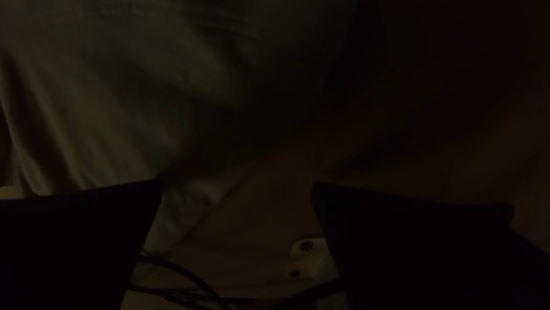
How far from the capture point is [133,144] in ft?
0.34

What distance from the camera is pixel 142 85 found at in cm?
8.8

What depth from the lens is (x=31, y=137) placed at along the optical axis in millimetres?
95

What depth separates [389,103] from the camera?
101 millimetres

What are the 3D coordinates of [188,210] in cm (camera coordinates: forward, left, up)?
(13.2, 4.4, -3.0)

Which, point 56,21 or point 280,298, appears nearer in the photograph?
point 56,21

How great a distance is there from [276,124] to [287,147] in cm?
1.3

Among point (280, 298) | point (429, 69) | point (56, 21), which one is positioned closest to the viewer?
point (56, 21)

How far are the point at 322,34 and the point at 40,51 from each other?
0.366 ft

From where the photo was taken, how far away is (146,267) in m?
0.18

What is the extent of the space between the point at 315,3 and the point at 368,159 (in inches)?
2.91

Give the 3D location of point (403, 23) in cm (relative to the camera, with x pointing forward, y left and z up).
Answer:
(8.1, -4.9, 4.5)

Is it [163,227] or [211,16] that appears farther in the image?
[163,227]

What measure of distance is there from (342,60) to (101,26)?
0.287 feet

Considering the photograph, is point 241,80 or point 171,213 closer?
point 241,80

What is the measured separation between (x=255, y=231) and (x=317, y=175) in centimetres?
5.2

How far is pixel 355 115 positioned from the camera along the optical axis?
4.11 inches

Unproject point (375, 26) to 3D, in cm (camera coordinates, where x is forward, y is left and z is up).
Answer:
(8.1, -3.7, 4.3)

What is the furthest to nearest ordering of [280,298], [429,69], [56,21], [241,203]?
[280,298], [241,203], [429,69], [56,21]

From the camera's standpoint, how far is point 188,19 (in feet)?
0.24

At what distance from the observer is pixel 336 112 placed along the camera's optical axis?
0.336ft

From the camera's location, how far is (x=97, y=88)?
0.283 feet
